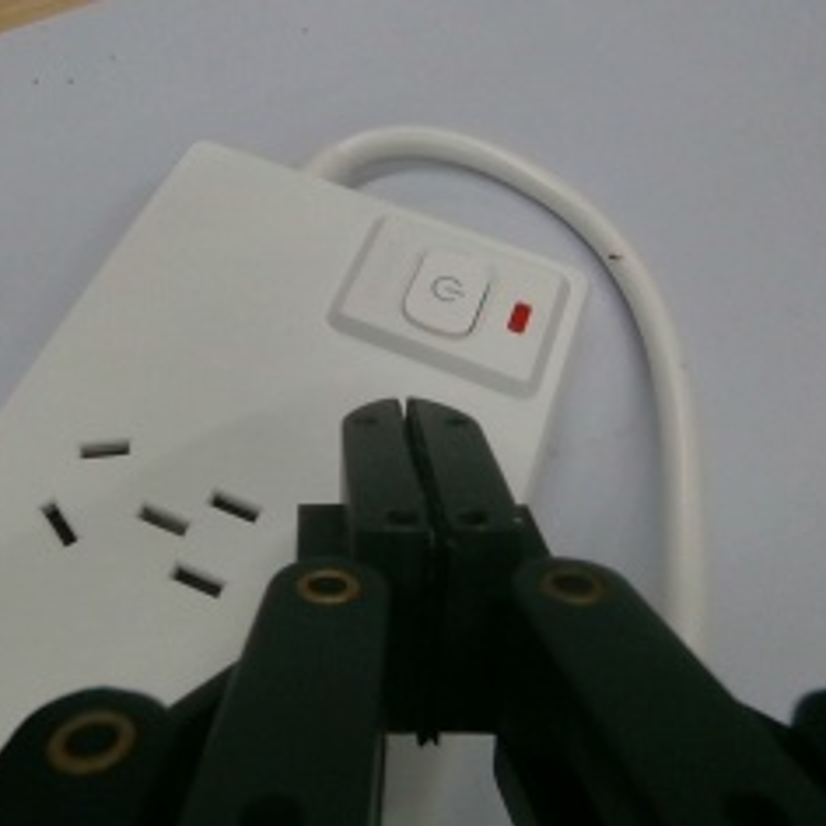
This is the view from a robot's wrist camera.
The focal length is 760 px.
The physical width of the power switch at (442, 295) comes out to 0.013m.
